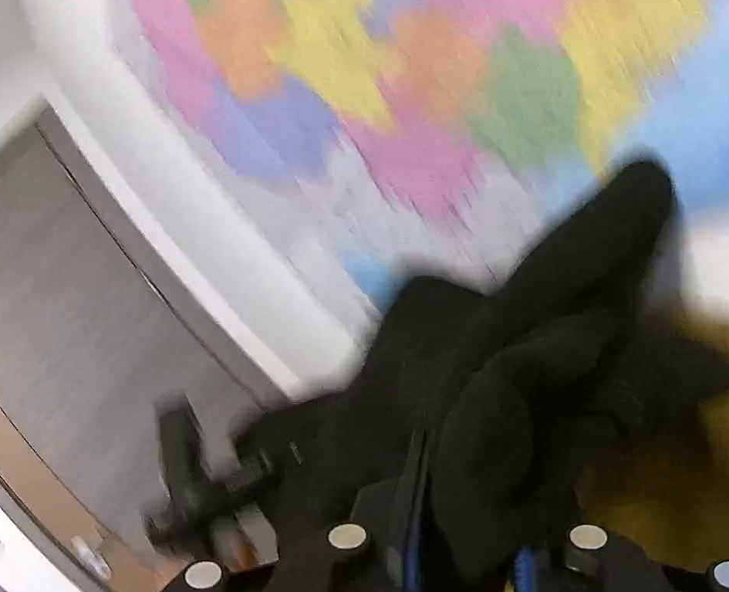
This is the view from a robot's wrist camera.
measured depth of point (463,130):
0.258 m.
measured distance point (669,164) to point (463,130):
0.119 m.
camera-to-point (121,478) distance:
1.163 m.
